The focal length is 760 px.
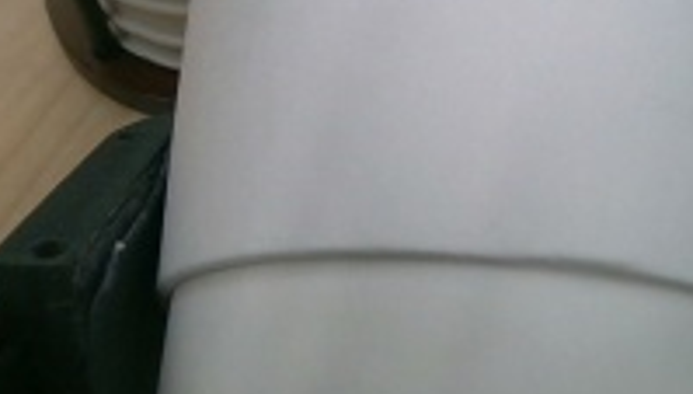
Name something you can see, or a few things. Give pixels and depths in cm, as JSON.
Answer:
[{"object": "cup", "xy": [485, 47], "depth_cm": 6.0}]

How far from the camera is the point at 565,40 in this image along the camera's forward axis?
0.196ft

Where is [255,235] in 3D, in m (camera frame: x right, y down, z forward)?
(-0.008, 0.003, 0.065)

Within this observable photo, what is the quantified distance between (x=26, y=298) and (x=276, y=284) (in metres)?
0.023

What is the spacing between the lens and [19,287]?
0.226 ft

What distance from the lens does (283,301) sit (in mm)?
64

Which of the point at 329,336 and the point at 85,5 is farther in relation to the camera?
the point at 85,5

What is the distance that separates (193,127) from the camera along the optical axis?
0.074 meters

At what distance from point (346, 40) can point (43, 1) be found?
8.53 inches

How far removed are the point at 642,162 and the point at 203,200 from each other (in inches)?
1.51

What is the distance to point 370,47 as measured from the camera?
63 mm

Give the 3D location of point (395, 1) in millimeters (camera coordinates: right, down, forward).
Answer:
(4, -16, 62)

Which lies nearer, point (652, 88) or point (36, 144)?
point (652, 88)

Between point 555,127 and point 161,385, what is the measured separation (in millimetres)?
44

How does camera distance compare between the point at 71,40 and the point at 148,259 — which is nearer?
the point at 148,259

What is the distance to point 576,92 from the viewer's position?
0.195 ft

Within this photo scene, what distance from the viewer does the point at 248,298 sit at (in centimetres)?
6.6

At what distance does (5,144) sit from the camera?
224mm
